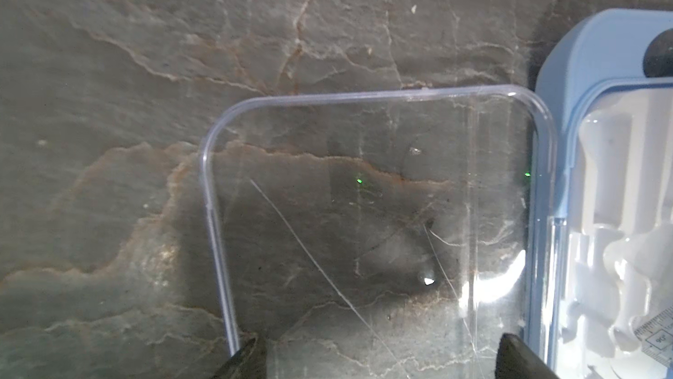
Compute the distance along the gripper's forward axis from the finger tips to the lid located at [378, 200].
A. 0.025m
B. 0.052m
A
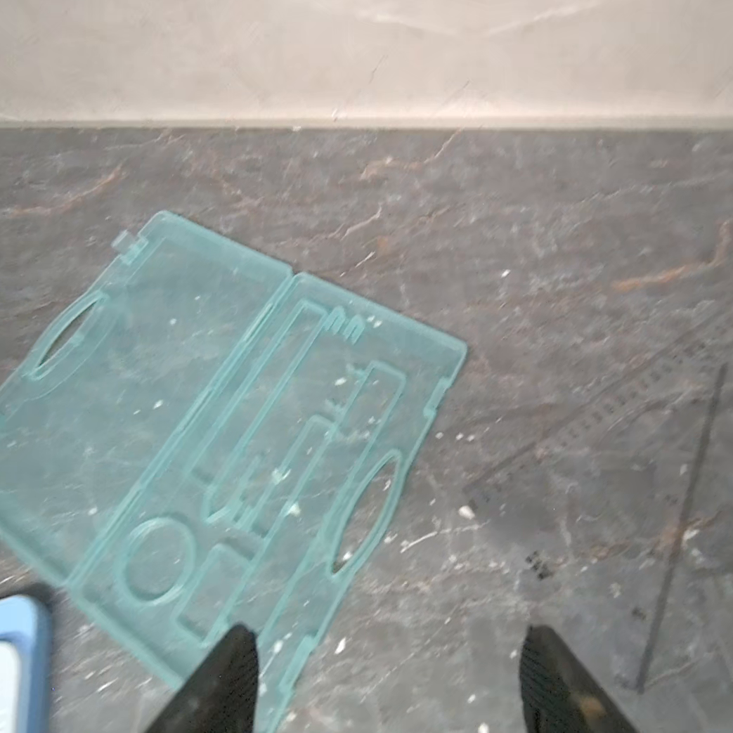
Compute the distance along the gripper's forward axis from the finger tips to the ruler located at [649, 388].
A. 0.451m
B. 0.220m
B
